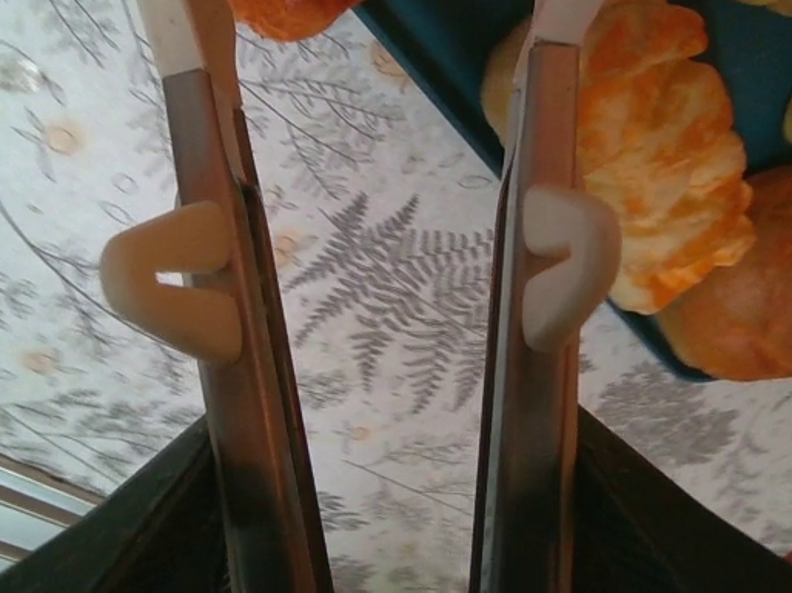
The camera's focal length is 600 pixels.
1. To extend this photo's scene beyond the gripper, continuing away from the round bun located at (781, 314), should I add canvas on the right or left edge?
left
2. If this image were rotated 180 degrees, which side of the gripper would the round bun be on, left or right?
left
